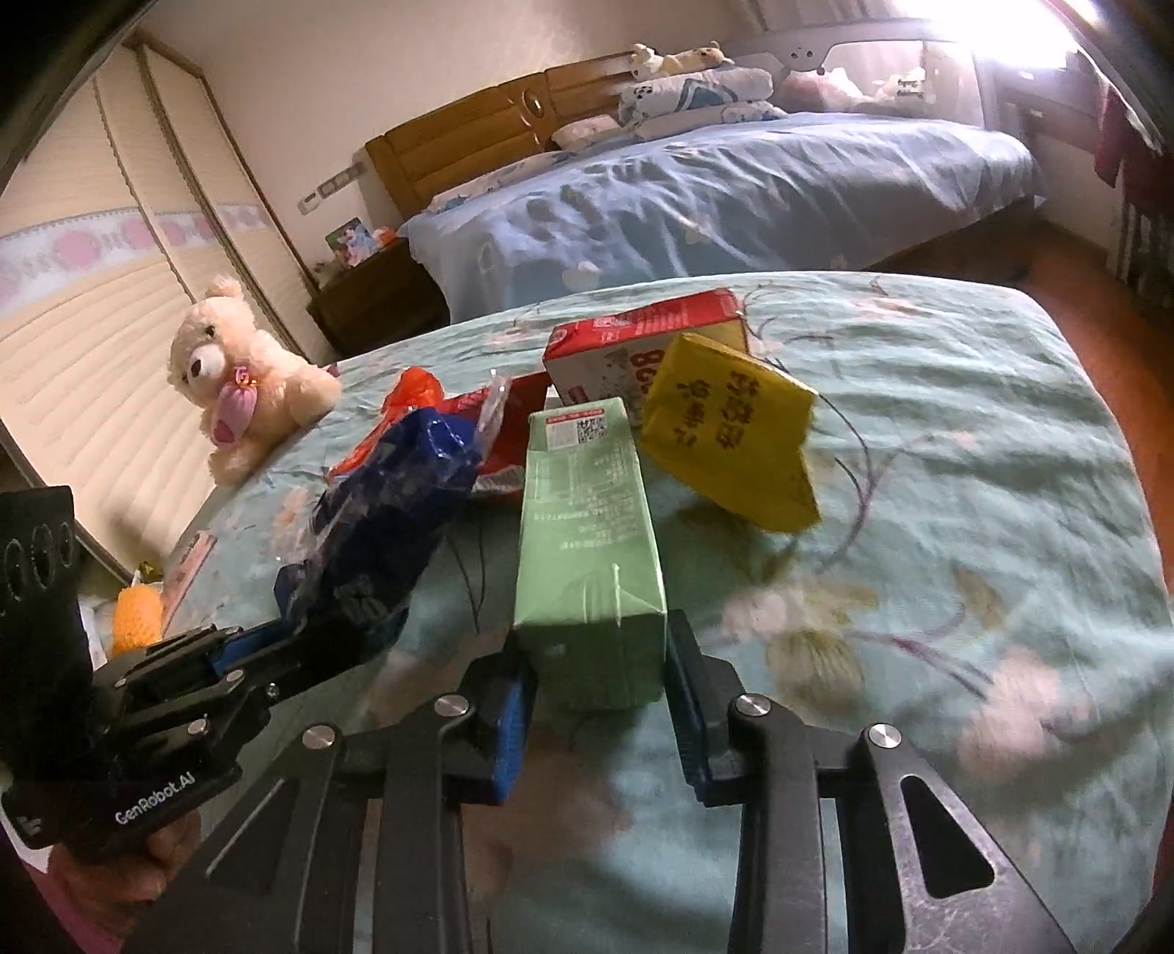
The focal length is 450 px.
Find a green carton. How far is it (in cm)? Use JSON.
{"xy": [588, 607], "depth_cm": 9.2}
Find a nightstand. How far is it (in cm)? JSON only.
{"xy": [385, 299], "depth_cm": 179.6}
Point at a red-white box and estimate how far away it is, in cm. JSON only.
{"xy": [593, 359], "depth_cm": 18.1}
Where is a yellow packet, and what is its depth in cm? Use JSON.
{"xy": [727, 422], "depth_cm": 12.8}
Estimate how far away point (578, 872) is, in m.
0.093
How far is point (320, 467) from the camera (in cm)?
31.6
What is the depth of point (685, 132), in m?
1.193
